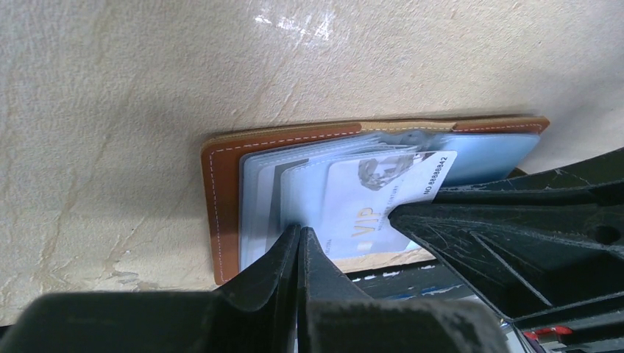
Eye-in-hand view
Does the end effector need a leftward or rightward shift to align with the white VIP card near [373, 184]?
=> right
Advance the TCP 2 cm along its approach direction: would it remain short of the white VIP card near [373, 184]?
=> nope
